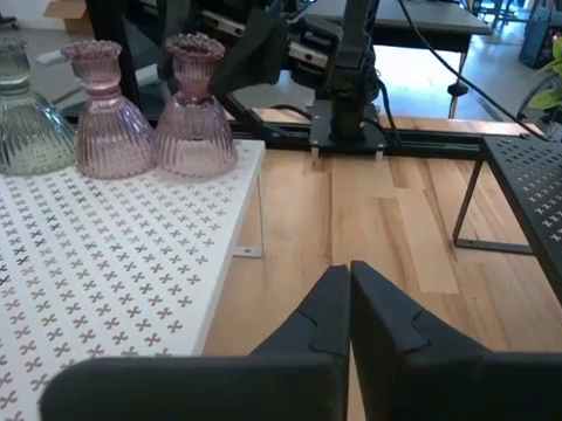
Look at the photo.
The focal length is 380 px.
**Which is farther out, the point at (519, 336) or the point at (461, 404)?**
The point at (519, 336).

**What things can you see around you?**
Ribbed glass vases, white and black perforated racks, a robot arm, a wooden surface, green leaves

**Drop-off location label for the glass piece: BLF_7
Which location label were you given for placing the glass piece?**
The glass piece should go to BLF_7.

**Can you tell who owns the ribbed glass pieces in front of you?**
No, I can't tell from the photo who owns them.

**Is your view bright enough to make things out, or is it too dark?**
Bright enough

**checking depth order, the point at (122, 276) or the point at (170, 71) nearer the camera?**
The point at (122, 276).

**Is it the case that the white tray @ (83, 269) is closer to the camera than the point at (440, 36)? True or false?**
True.

